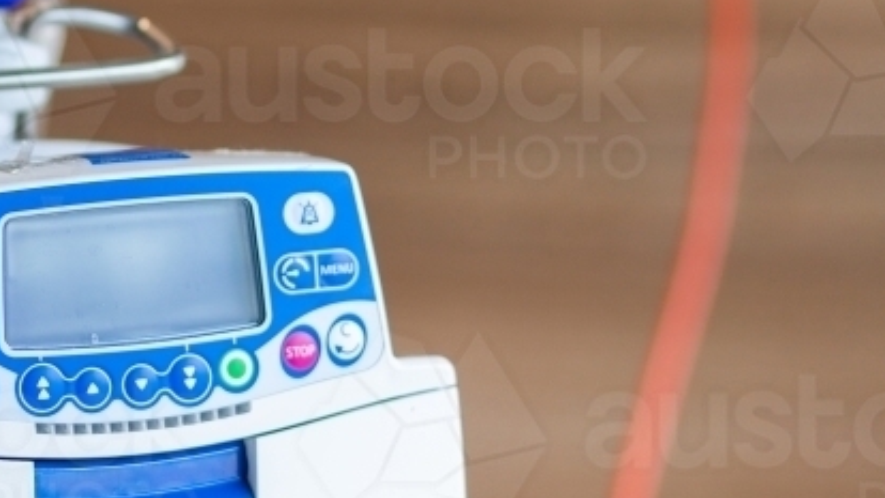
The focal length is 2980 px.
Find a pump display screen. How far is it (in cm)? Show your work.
Position in the image: (131, 274)
Edges: (3, 285), (257, 261)
Size in pixels = sqrt((257 - 3)^2 + (285 - 261)^2) = 255 px
Actual size ≈ 7.4 cm
Depth = focal length * actual size / size in pixels = 2980 * 7.4 / 255 = 86.5 cm
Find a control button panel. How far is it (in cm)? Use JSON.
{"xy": [129, 366], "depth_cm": 84.7}
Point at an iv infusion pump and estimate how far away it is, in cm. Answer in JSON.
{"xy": [84, 411], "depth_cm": 83.7}
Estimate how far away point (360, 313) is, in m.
0.88
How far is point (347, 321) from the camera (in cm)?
87.5
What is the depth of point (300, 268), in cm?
87.5
